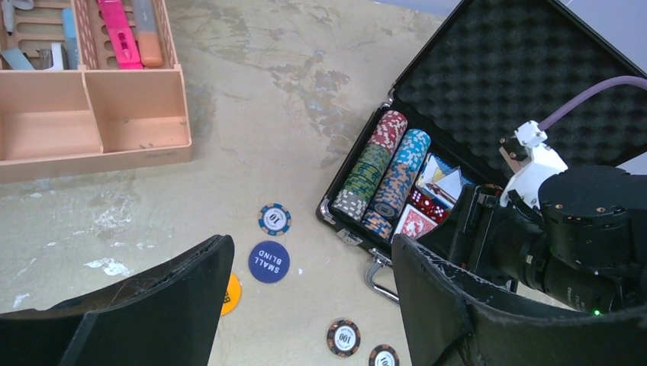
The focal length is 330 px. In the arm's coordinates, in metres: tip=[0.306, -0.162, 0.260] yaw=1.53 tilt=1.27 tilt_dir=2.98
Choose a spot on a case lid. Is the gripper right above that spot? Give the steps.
Case lid: pixel (496, 69)
Going straight down, the gripper lands at: (243, 294)
Error right in the image ≈ 0.264 m
Error up in the image ≈ 0.264 m
Image right, in the arm's axes = (cos(yaw), sin(yaw)) = (cos(1.53), sin(1.53)) = (0.041, 0.999)
Image up, in the arm's axes = (-sin(yaw), cos(yaw)) = (-0.999, 0.041)
Move = error right · image right + error up · image up = 0.264 · (0.041, 0.999) + 0.264 · (-0.999, 0.041) = (-0.253, 0.275) m
New position = tip + move = (0.306, -0.162) + (-0.253, 0.275) = (0.053, 0.113) m
Length of the move = √((-0.253)² + 0.275²) = 0.374 m
Lined up (within 0.02 m)? 0.374 ≥ 0.02, so no
